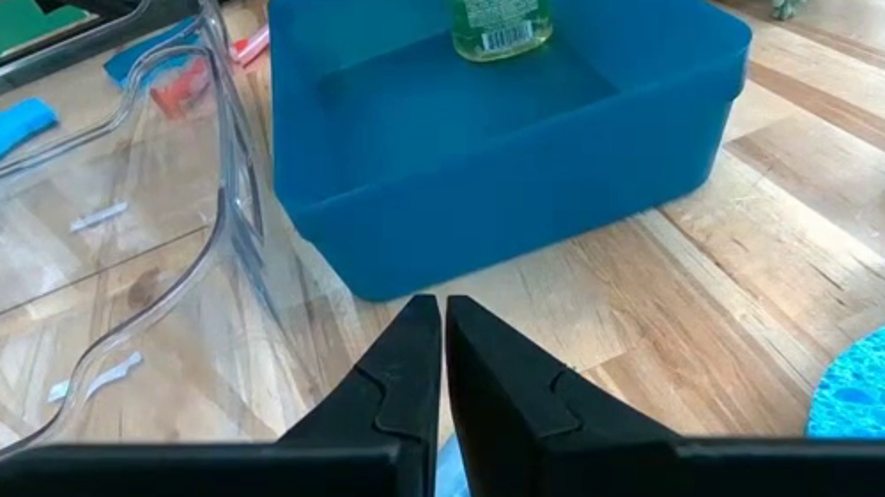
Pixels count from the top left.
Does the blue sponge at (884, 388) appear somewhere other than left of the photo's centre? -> yes
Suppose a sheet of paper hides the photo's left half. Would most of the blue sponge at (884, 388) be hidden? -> no
